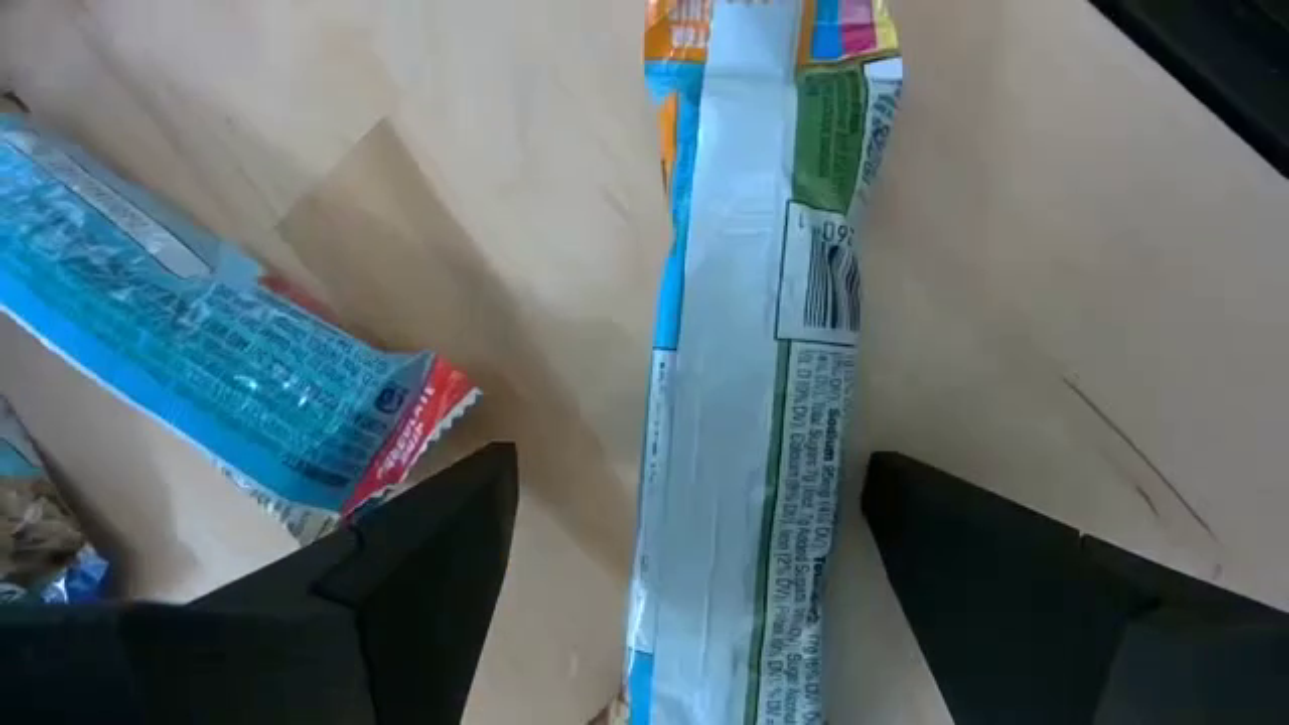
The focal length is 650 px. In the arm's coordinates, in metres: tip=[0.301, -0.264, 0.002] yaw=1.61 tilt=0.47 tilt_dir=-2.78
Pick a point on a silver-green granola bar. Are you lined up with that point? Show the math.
Silver-green granola bar: pixel (748, 425)
Where the gripper would land: (709, 481)
Gap right in the picture ~ 0.006 m
Gap up in the picture ~ 0.010 m
Picture right, in the arm's axes = (cos(yaw), sin(yaw)) = (cos(1.61), sin(1.61)) = (-0.039, 0.999)
Picture up, in the arm's axes = (-sin(yaw), cos(yaw)) = (-0.999, -0.039)
Move = gap right * picture right + gap up * picture up = 0.006 * (-0.039, 0.999) + 0.010 * (-0.999, -0.039) = (-0.010, 0.006) m
Target = tip + move = (0.301, -0.264) + (-0.010, 0.006) = (0.291, -0.258) m
Length of the move = sqrt((-0.010)**2 + 0.006**2) = 0.012 m
Lined up (within 0.02 m)? 0.012 < 0.02, so yes
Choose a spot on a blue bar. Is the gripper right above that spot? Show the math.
Blue bar: pixel (214, 373)
Where the gripper would land: (709, 481)
Gap right in the picture ~ -0.084 m
Gap up in the picture ~ 0.018 m
Picture right, in the arm's axes = (cos(yaw), sin(yaw)) = (cos(1.61), sin(1.61)) = (-0.039, 0.999)
Picture up, in the arm's axes = (-sin(yaw), cos(yaw)) = (-0.999, -0.039)
Move = gap right * picture right + gap up * picture up = -0.084 * (-0.039, 0.999) + 0.018 * (-0.999, -0.039) = (-0.015, -0.085) m
Target = tip + move = (0.301, -0.264) + (-0.015, -0.085) = (0.286, -0.349) m
Length of the move = sqrt((-0.015)**2 + (-0.085)**2) = 0.086 m
Lined up (within 0.02 m)? 0.086 >= 0.02, so no
